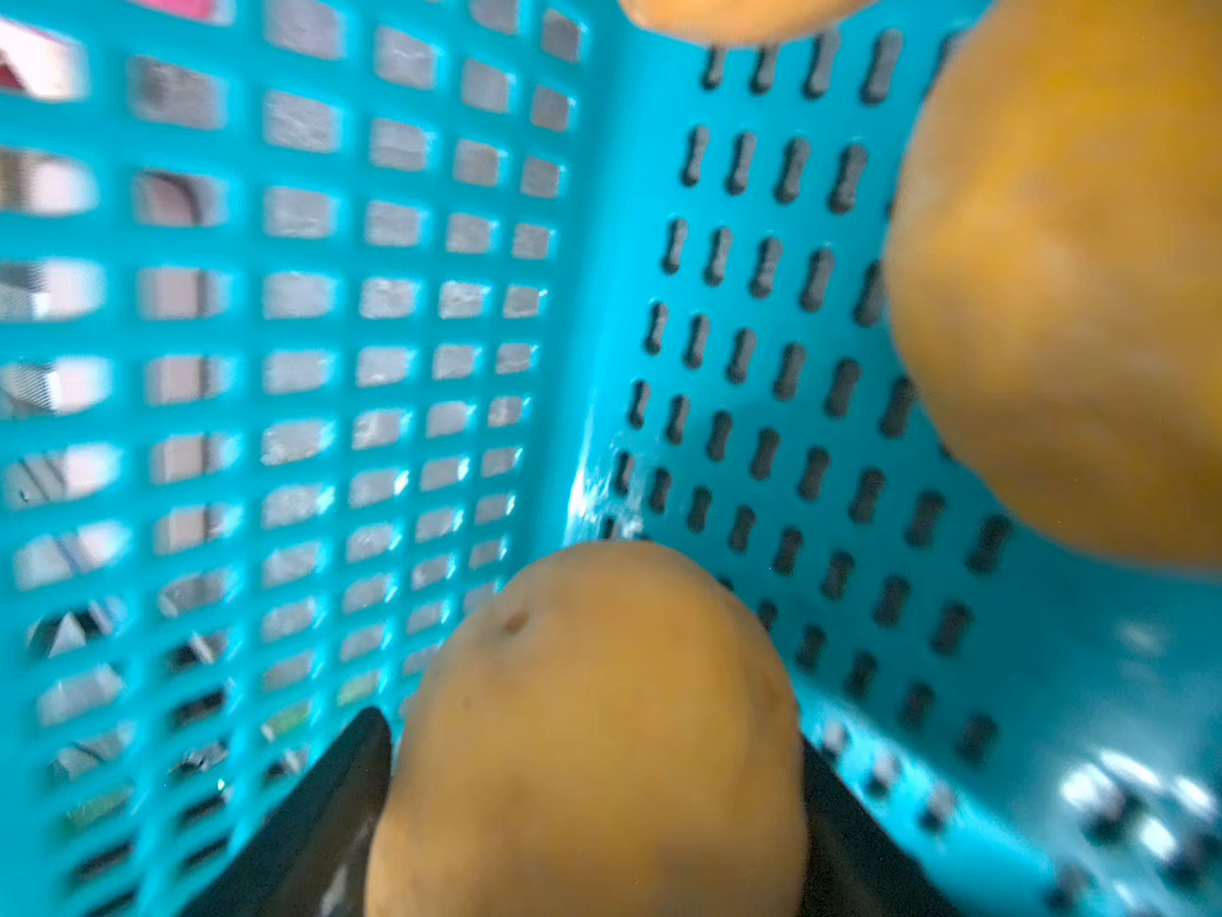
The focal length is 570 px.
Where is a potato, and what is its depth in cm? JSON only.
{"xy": [596, 787], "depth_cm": 6.4}
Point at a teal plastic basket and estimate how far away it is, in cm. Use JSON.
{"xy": [511, 235], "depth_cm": 10.5}
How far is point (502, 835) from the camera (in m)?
0.064
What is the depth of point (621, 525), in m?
0.125
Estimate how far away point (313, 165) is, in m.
0.078
